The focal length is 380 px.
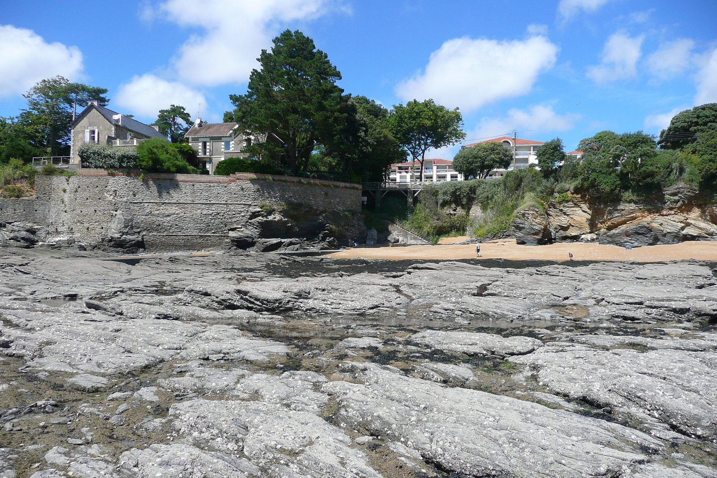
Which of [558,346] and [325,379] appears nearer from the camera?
[325,379]

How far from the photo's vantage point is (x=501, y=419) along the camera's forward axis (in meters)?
5.10

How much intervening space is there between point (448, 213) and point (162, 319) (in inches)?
1231

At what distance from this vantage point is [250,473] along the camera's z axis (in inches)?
166

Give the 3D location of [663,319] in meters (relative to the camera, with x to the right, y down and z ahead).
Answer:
(8.63, 2.27, 10.82)

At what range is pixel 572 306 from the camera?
1234 centimetres

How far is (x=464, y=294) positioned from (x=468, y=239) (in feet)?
76.9

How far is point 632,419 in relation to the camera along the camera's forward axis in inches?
213

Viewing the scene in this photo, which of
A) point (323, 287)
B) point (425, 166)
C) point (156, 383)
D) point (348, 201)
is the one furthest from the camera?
point (425, 166)

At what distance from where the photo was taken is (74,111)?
43.1 m

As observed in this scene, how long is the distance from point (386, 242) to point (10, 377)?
31670 millimetres

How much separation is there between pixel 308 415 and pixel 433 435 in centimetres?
173

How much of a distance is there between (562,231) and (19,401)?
107 feet

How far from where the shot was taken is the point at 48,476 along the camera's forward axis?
157 inches

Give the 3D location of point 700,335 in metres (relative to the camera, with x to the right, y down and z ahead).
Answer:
(8.09, 2.29, 9.07)

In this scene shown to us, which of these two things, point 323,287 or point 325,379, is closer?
point 325,379

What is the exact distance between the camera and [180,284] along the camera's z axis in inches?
565

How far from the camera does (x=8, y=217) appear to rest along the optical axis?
94.7 feet

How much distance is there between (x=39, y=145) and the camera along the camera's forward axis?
3950cm

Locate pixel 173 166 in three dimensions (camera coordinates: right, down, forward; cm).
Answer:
(-1465, -574, 3028)

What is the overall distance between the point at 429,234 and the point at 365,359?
99.6 ft

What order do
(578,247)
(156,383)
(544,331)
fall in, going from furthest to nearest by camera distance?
(578,247) > (544,331) > (156,383)

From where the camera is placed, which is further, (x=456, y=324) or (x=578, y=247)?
(x=578, y=247)
